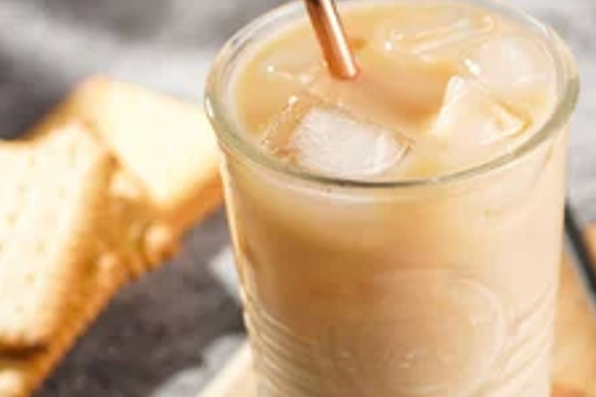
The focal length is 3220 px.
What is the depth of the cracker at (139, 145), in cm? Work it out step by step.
Edges: (68, 93), (220, 200)
Actual size ≈ 5.2 cm
Size in pixels = √((220 − 68)² + (200 − 93)²) = 186 px
Depth = focal length × actual size ÷ size in pixels = 3220 × 5.2 ÷ 186 = 90.0 cm
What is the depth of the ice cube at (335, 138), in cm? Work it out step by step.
Edges: (291, 126), (395, 168)
Actual size ≈ 2.4 cm
Size in pixels = √((395 − 291)² + (168 − 126)²) = 112 px
Depth = focal length × actual size ÷ size in pixels = 3220 × 2.4 ÷ 112 = 69.0 cm
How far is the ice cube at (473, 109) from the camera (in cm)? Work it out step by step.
Edges: (429, 127), (531, 127)
Actual size ≈ 2.2 cm
Size in pixels = 531 − 429 = 102 px
Depth = focal length × actual size ÷ size in pixels = 3220 × 2.2 ÷ 102 = 69.5 cm
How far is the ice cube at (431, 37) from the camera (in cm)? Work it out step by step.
Edges: (370, 24), (508, 39)
Actual size ≈ 3.0 cm
Size in pixels = √((508 − 370)² + (39 − 24)²) = 139 px
Depth = focal length × actual size ÷ size in pixels = 3220 × 3.0 ÷ 139 = 69.5 cm
